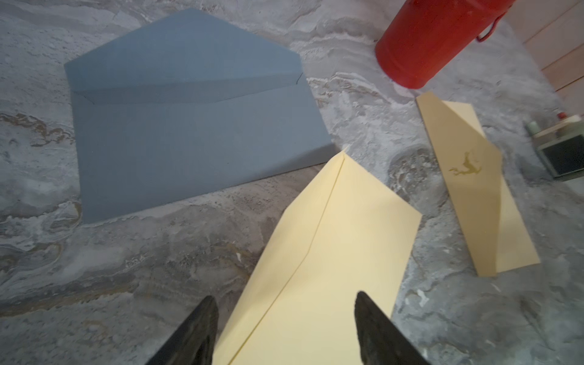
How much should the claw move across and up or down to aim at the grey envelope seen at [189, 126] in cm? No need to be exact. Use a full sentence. The in-plane displacement between the gripper axis and the grey envelope seen at [189, 126] amounts to 9 cm to the left and 5 cm up.
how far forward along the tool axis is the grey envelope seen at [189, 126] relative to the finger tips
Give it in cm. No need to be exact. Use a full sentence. Along the gripper's pointing direction, the grey envelope seen at [189, 126] lies ahead of the fingertips by 13 cm.
